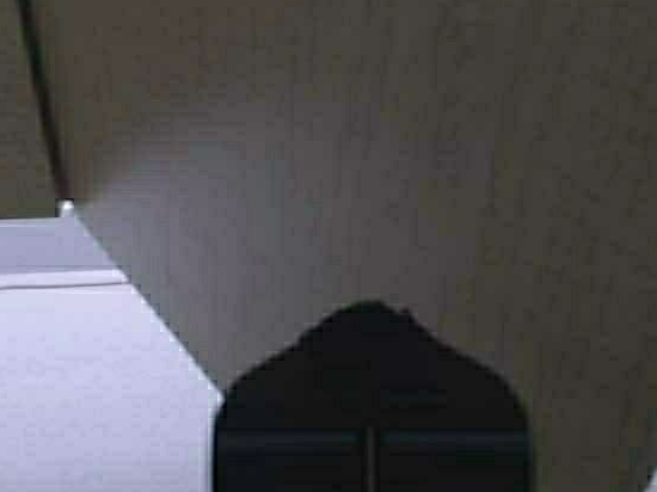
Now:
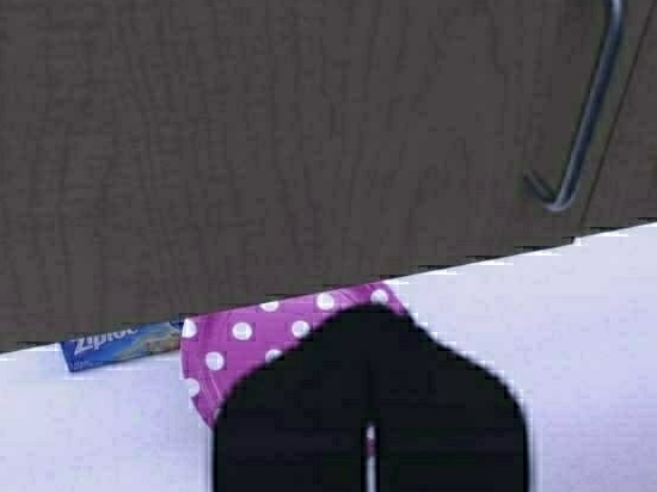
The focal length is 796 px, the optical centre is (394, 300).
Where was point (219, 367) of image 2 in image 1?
hidden
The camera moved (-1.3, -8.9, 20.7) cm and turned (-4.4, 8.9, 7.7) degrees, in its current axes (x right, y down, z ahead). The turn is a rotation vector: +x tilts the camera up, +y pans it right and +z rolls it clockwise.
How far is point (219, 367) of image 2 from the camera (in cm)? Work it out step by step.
Match in image 1: hidden, so can't triangulate
Depth by eye ≈ 62.1 cm
